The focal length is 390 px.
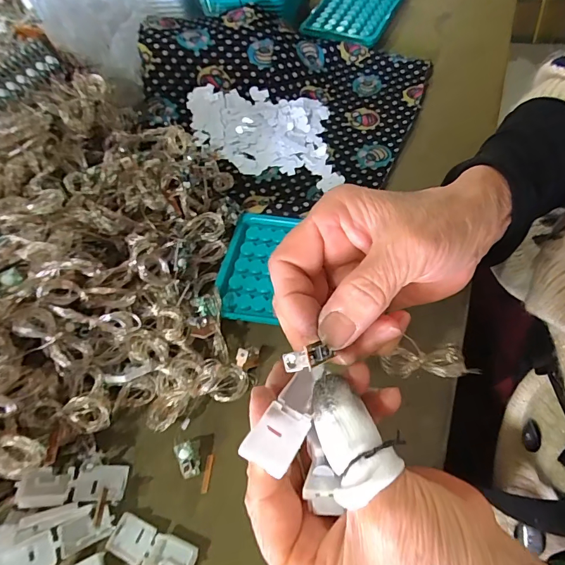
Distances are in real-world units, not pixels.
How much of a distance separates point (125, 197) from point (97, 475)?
198 mm

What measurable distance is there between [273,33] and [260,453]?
415 mm

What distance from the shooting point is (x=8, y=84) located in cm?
37.1

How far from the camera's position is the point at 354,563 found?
148mm

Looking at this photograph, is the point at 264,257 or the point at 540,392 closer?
the point at 540,392

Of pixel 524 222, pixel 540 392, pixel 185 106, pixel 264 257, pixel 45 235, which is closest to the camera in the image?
pixel 524 222

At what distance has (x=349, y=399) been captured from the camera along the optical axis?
171 mm

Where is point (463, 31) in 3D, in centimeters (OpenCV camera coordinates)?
(22.4, -31.0, 44.3)

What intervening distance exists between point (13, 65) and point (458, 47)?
0.437 metres

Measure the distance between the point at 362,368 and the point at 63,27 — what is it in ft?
1.566

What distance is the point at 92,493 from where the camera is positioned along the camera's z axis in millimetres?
278

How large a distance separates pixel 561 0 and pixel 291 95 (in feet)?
5.239

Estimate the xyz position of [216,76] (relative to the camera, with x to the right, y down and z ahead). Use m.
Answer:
(-0.061, -0.210, 0.416)

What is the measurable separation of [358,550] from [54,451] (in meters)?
0.211

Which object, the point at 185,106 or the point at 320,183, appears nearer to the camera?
the point at 320,183

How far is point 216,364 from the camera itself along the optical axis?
11.23 inches

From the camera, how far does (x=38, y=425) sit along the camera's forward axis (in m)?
0.289

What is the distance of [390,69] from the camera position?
1.349 ft

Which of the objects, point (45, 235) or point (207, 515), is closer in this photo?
point (207, 515)

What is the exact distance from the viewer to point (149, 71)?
423 mm

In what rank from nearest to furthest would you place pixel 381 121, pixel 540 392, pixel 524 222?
pixel 524 222 → pixel 540 392 → pixel 381 121

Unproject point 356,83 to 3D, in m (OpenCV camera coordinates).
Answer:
(0.083, -0.217, 0.414)

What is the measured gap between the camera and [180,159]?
0.350 m
